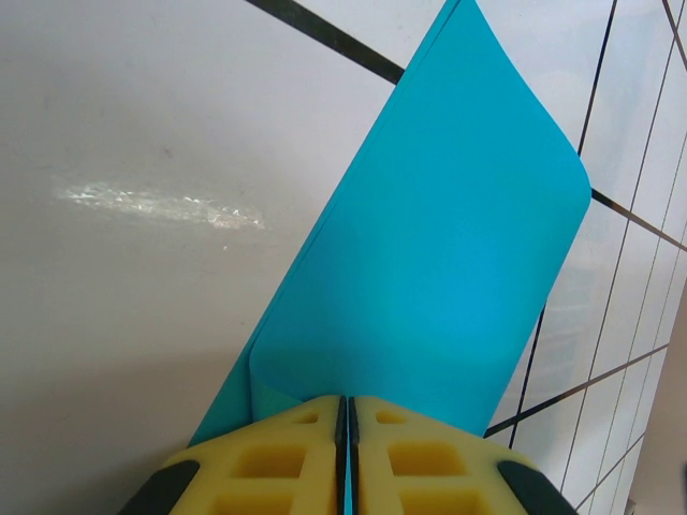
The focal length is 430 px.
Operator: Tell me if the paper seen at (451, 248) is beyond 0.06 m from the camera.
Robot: yep
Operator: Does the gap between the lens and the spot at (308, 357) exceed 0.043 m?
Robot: yep
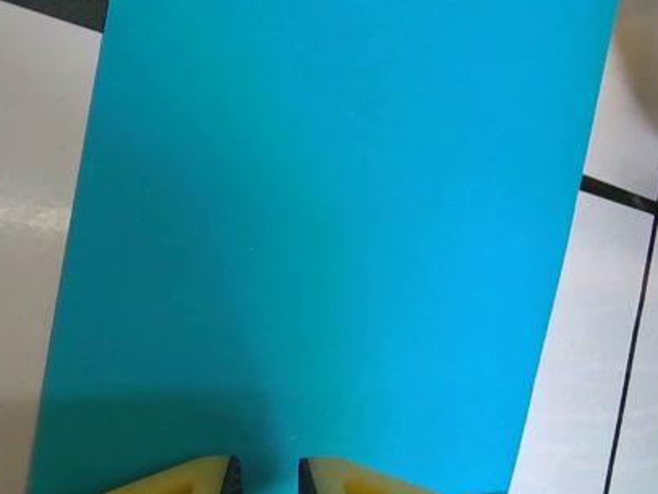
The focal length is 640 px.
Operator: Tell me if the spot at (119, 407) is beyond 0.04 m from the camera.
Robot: yep
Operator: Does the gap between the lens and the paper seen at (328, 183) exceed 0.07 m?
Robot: yep
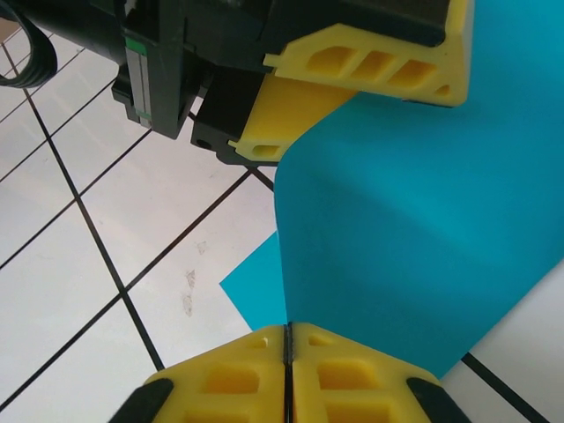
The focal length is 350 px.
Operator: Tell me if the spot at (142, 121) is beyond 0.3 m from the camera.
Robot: nope
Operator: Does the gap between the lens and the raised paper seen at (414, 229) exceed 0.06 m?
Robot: yep
